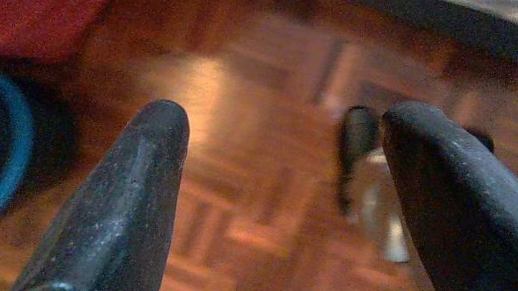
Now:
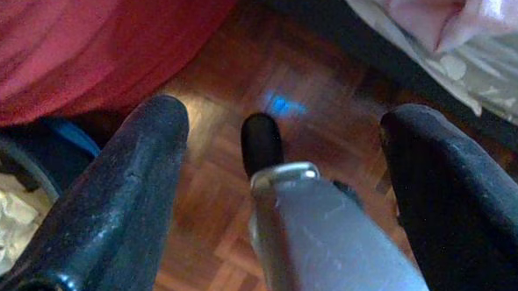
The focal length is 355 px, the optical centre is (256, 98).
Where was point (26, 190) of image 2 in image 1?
out of view
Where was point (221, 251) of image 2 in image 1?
hidden
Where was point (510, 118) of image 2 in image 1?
out of view
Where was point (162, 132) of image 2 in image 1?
on the gripper
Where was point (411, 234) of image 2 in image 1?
on the gripper
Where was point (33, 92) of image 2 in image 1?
out of view
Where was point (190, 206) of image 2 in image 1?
hidden
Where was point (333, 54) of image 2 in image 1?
out of view
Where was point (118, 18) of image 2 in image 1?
out of view
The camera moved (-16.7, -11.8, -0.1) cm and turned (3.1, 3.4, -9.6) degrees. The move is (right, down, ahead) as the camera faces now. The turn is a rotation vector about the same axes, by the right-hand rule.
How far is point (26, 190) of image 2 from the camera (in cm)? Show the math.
Same point in image 1: out of view, so can't triangulate
Estimated depth: about 43.5 cm
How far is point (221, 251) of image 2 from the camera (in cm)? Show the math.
Same point in image 1: hidden, so can't triangulate
Estimated depth: about 65.7 cm
